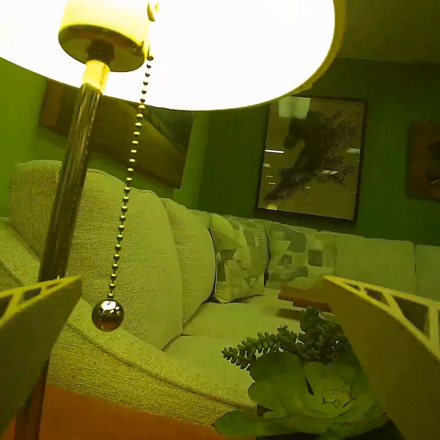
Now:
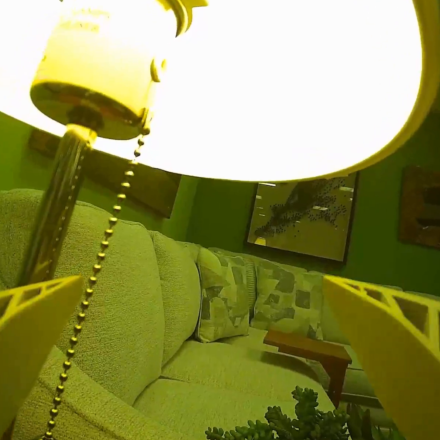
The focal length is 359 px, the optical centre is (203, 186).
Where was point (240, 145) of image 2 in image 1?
[226, 76]
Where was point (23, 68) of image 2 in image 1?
[43, 27]
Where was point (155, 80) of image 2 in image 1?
[151, 19]
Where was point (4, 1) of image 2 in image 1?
out of view
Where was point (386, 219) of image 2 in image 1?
[394, 176]
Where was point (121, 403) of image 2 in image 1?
[146, 344]
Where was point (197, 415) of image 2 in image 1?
[218, 363]
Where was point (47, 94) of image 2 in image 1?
[71, 35]
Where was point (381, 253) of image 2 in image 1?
[390, 210]
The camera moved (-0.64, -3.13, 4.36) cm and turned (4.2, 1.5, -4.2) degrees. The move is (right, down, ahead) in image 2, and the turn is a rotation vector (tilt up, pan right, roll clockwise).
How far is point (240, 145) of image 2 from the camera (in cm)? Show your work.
Same point in image 1: (226, 76)
Lens distortion: small
Corrected for the turn = (226, 76) rotated by (-4.2, -1.5, 4.2) degrees = (223, 106)
Shift in y = 106 - 145 = -39 px
Pixels from centre = 106 - 186 = -80 px
Depth = (focal length * move down - pixels from centre * move ahead) / shift = (359 * (-3.13) - (-80) * 4.36) / (-39) = (-1123.67 - (-348.8)) / (-39) = -774.87 / (-39) = 19.9 cm
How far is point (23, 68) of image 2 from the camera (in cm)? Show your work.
Same point in image 1: (43, 27)
Lens distortion: too large to triangulate
Depth by eye ≈ 18.6 cm
